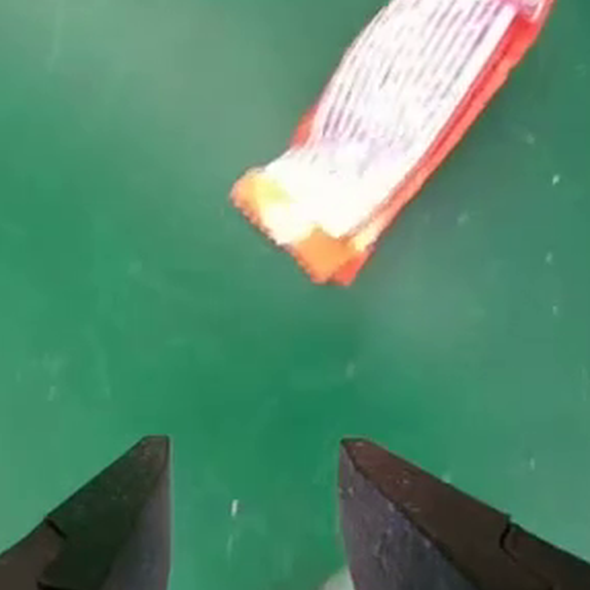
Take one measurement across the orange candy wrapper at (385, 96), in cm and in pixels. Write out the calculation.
Real size ≈ 3.4 cm
Edges: (341, 63), (450, 146)
Size in the image = sqrt((450 - 341)^2 + (146 - 63)^2) = 137 px
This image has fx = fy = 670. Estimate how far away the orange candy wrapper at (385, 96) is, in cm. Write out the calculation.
Distance from the camera = focal length * real size / size in the image = 670 * 3.4 / 137 = 16.6 cm
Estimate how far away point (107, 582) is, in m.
0.062
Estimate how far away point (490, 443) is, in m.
0.178
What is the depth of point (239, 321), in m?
0.188
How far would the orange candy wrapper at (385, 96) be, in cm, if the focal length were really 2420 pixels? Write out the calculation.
Distance from the camera = focal length * real size / size in the image = 2420 * 3.4 / 137 = 60.1 cm
